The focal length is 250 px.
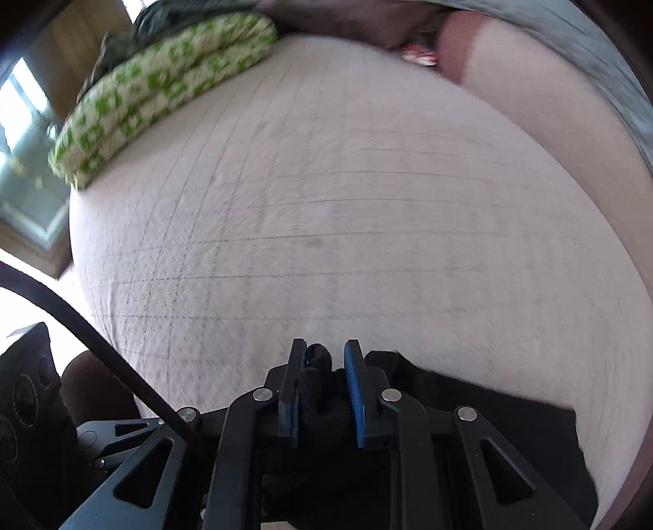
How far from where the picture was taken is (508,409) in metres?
0.15

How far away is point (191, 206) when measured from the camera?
22.5 cm

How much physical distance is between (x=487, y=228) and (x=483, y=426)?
0.669 ft

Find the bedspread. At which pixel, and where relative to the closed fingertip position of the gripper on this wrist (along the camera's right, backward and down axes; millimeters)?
[326,203], offset (2, -89, -106)

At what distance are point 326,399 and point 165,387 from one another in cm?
15.9

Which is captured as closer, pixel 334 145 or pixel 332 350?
pixel 332 350

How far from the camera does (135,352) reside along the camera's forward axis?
0.583 feet

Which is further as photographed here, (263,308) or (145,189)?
(145,189)

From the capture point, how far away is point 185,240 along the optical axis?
0.691 feet

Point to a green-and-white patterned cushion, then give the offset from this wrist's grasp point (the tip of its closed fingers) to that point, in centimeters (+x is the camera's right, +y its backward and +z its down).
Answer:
[163,94], offset (-27.1, -13.9, -35.3)

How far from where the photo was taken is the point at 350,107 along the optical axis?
269mm

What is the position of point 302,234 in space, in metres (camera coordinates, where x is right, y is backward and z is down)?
(-0.017, -0.208, -0.039)

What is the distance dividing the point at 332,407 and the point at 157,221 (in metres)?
0.25

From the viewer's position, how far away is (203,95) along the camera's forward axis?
1.046 feet

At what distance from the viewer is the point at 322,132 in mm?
252

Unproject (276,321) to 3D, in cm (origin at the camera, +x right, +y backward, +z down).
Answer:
(-3.5, -18.4, 3.0)

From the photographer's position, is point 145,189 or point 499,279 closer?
point 499,279

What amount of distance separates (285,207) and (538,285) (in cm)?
26.0

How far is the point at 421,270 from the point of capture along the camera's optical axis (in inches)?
7.61
